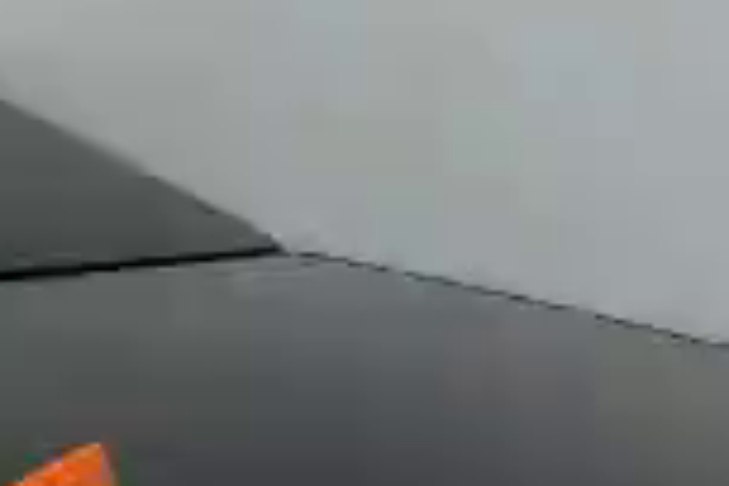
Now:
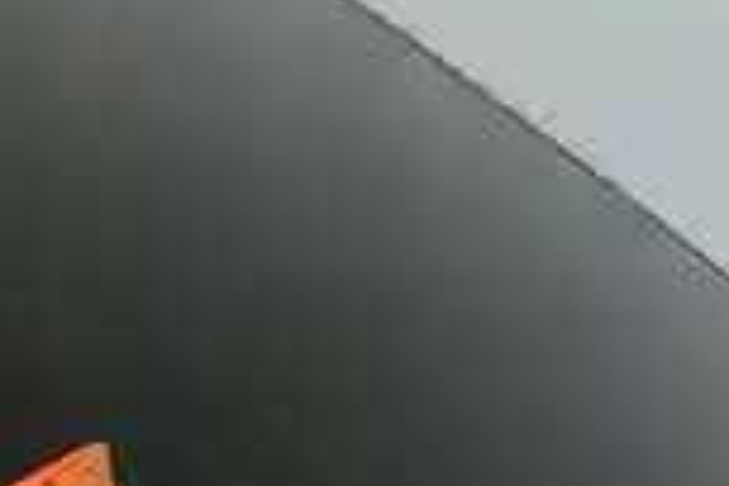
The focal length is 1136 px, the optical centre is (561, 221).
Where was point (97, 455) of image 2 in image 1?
on the gripper
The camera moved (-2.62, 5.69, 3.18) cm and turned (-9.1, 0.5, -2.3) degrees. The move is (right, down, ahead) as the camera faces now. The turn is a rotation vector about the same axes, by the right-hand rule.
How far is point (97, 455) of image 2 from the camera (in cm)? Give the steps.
In image 1: it moves with the camera, so can't triangulate
Estimated depth ≈ 17.6 cm
